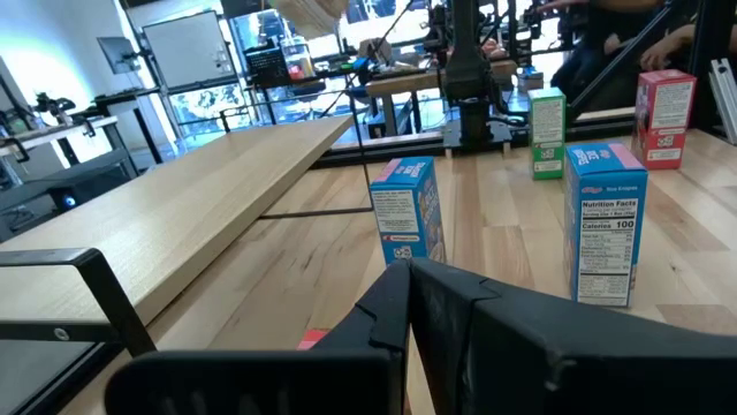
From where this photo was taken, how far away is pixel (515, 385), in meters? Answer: 0.040 meters.
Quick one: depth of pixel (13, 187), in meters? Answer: 2.765 meters.
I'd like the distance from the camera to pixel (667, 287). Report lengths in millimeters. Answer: 317 millimeters.
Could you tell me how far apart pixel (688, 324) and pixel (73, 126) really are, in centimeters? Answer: 392.8 centimeters.
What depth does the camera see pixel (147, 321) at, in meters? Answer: 0.175 meters.
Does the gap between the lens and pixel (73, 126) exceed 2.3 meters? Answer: Yes.
